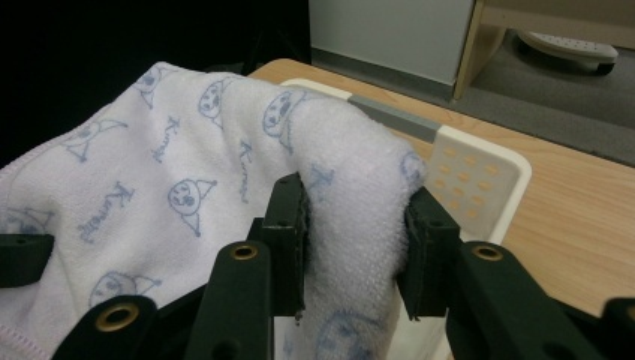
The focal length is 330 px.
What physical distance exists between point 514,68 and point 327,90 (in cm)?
154.9

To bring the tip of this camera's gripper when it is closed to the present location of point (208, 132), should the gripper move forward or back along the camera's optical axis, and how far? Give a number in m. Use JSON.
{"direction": "forward", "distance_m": 0.042}

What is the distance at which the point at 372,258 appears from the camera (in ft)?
0.275

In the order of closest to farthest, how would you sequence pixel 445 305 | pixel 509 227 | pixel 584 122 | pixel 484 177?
pixel 445 305 → pixel 484 177 → pixel 509 227 → pixel 584 122

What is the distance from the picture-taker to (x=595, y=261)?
0.242 metres

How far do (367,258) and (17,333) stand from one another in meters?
0.156

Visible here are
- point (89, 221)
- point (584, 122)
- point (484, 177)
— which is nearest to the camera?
point (89, 221)

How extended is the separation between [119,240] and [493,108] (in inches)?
56.41

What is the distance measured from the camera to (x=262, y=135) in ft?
0.406

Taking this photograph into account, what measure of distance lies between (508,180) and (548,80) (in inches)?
59.85

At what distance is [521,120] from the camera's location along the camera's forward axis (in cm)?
122.5

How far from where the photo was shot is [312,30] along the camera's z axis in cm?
148.6

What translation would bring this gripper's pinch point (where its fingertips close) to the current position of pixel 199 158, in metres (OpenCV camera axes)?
(-0.064, -0.017, 0.041)

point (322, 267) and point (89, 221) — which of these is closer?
point (322, 267)

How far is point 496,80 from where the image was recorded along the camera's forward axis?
1420 millimetres

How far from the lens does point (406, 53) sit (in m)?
1.328

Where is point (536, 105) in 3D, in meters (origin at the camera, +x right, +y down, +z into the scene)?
(0.872, -0.292, 1.280)

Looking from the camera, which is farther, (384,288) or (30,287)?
(30,287)

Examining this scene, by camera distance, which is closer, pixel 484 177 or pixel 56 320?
pixel 56 320

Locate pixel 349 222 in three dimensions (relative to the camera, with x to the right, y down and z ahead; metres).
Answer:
(0.009, 0.011, 0.085)

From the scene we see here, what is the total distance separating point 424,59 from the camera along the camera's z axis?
1.310m

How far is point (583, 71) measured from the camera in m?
1.411

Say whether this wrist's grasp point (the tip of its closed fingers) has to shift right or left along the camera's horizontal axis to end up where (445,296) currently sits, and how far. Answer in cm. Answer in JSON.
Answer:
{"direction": "right", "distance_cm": 2.2}

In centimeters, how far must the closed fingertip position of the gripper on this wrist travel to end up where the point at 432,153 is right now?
15.6

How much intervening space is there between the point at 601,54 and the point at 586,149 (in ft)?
1.758

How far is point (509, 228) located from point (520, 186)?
0.091m

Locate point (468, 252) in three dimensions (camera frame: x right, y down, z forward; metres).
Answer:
(0.033, 0.016, 0.071)
